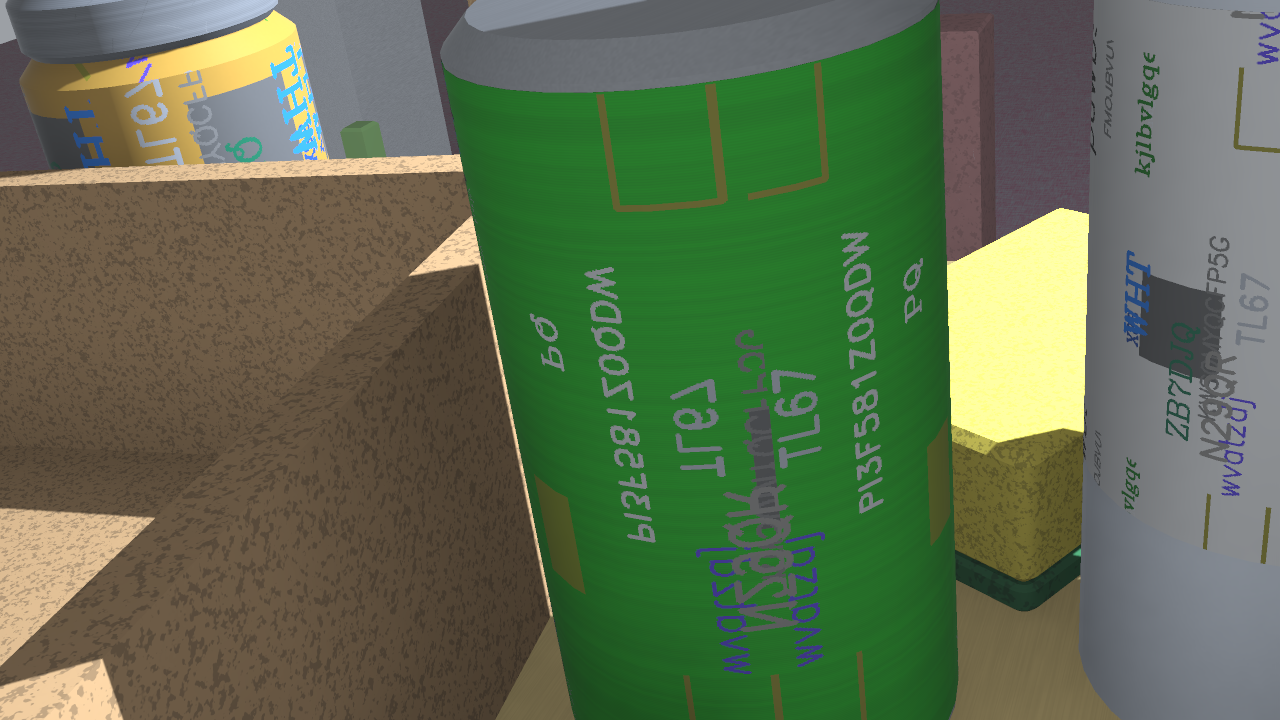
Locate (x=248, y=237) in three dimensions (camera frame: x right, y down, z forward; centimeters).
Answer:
(-8.7, -2.7, 29.1)

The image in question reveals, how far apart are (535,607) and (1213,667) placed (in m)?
0.118

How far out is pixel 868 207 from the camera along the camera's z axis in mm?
158

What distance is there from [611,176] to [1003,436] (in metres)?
0.107

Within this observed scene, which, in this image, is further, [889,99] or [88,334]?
[88,334]

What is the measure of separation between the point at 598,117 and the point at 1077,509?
0.132 m

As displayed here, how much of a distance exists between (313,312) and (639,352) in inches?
6.03

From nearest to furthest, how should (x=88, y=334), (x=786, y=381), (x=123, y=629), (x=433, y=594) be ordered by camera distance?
1. (x=123, y=629)
2. (x=786, y=381)
3. (x=433, y=594)
4. (x=88, y=334)

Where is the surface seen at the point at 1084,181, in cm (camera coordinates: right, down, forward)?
(81.5, -32.7, 238.5)

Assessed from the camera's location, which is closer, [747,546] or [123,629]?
[123,629]

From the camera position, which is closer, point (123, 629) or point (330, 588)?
point (123, 629)

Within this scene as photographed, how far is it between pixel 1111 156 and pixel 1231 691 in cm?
8.0

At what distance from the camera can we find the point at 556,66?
15.0 centimetres

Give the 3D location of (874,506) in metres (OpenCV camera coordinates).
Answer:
(0.032, 0.020, 0.176)

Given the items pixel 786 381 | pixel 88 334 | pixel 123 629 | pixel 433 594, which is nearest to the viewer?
pixel 123 629

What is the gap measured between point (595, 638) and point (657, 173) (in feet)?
0.250

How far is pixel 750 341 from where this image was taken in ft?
0.522

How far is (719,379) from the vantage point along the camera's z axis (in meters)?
0.161

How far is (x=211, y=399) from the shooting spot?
317mm

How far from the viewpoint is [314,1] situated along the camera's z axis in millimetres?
1893

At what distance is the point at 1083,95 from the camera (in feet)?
9.296

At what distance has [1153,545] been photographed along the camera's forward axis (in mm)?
190

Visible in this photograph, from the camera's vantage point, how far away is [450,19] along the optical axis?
177.22 inches
